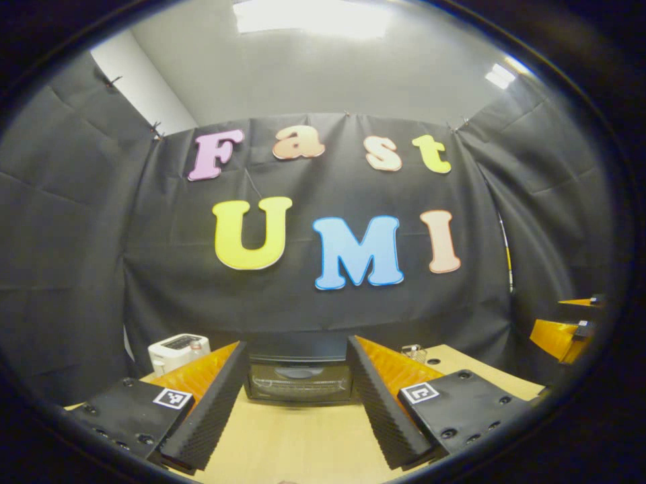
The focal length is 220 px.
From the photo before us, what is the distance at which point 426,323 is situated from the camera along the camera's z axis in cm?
80.6

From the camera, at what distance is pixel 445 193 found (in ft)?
3.243

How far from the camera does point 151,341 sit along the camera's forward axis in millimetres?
672

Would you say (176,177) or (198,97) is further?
(198,97)

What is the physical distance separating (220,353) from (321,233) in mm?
782

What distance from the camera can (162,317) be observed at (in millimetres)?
717

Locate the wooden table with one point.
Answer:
[296, 444]

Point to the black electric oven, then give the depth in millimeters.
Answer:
[298,382], 446 millimeters

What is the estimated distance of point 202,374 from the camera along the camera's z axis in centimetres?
8.1

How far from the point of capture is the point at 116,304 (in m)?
0.586

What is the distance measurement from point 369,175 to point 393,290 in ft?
1.963

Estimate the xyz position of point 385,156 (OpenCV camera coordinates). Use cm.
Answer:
(34.2, -49.8, 101.3)

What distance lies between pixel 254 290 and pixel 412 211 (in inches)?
31.61

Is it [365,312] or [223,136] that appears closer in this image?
[365,312]

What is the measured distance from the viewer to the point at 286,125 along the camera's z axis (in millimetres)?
1050

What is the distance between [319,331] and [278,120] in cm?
126.4

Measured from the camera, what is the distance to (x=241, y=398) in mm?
449

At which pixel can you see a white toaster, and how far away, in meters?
(177, 349), 0.449 meters

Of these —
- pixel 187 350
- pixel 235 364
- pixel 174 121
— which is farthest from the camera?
pixel 174 121

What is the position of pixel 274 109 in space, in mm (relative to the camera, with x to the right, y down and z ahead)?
(-507, -1805, 2058)
